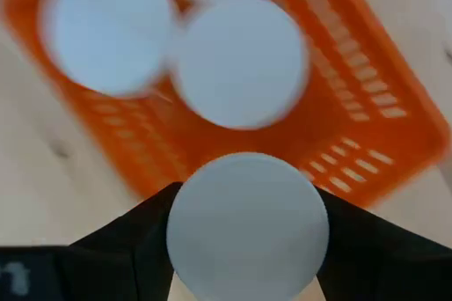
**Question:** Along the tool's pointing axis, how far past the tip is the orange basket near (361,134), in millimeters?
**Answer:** 45mm more.

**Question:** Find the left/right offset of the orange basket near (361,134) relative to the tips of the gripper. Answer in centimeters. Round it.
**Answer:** Estimate: 7cm right.

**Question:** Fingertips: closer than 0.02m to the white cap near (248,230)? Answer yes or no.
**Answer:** No

